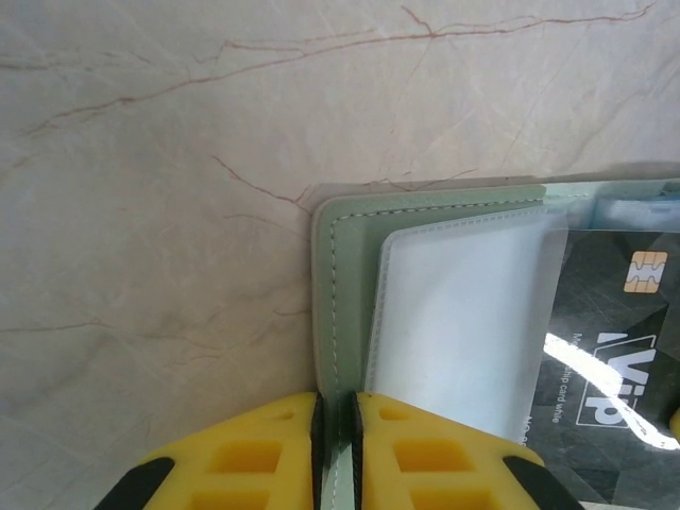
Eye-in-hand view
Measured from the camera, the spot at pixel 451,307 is 9.9 cm away.
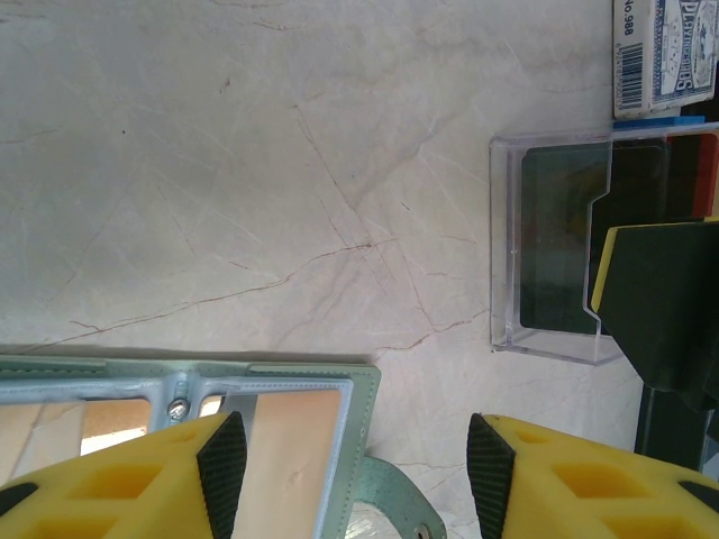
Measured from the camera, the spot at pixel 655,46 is 23.1 cm away.
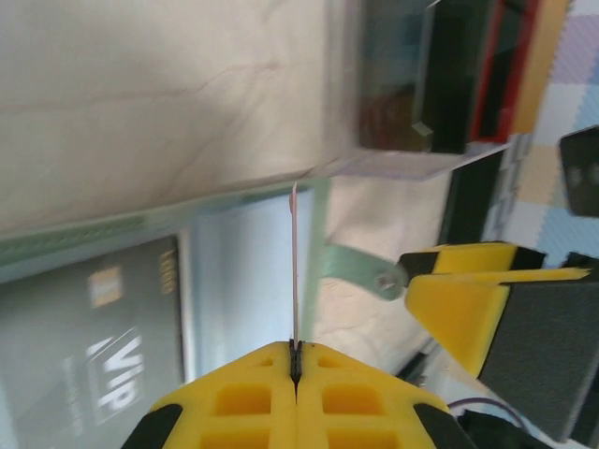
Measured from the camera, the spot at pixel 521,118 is 21.3 cm away.
